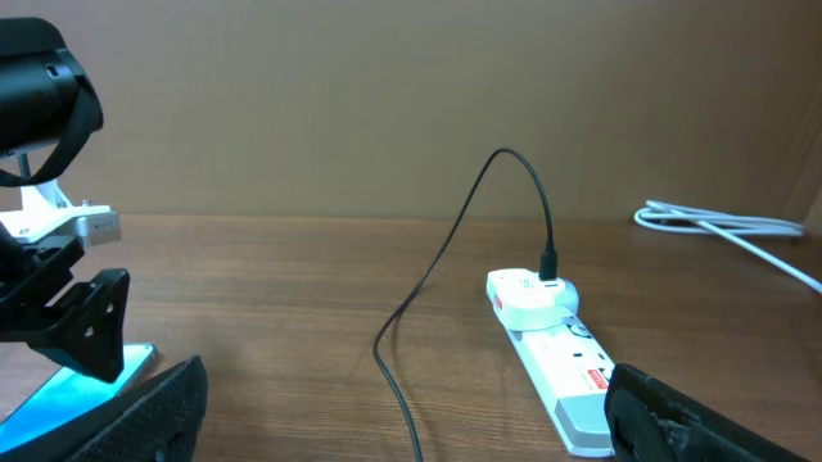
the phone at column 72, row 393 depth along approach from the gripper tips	167 mm
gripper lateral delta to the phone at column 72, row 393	263 mm left
